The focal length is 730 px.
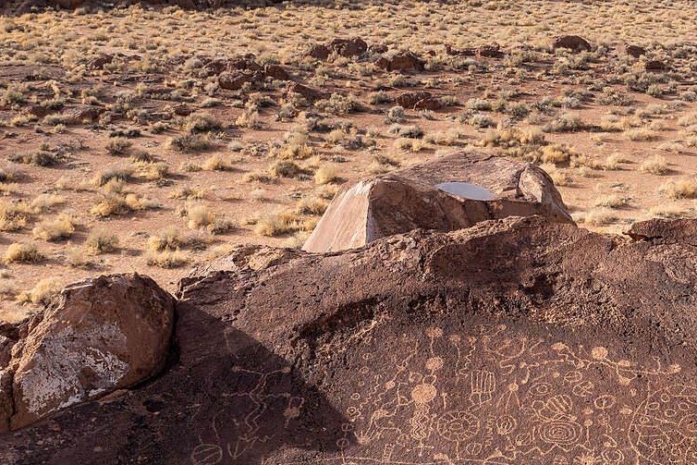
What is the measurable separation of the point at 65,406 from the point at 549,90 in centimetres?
1989

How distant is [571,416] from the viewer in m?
3.56

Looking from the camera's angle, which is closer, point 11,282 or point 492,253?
point 492,253

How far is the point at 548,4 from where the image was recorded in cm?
3503

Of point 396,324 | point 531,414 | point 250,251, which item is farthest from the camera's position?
point 250,251

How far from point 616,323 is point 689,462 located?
0.94 metres

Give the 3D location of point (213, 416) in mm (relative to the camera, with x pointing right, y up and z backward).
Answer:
(-693, -957, -3934)

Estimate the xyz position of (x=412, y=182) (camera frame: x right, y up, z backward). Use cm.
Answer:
(72, 55, -800)

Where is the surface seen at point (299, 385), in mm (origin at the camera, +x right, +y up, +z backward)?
(-251, -829, -4032)

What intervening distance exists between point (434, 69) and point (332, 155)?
884cm

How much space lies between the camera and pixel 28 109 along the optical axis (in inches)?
770

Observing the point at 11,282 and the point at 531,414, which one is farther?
the point at 11,282

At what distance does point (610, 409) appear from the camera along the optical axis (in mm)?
3561

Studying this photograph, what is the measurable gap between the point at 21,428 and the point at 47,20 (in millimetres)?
32278

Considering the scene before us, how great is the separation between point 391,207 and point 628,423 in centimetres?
337

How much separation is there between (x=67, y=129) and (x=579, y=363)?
16.9 metres

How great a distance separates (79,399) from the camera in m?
4.04

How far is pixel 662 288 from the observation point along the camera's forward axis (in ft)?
13.7

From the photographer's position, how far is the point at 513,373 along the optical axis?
3.85m

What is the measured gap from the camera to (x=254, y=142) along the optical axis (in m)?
17.3

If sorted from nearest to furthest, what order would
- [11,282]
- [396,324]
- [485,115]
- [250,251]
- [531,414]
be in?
1. [531,414]
2. [396,324]
3. [250,251]
4. [11,282]
5. [485,115]

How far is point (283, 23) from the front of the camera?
3181cm

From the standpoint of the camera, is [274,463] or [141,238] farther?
[141,238]
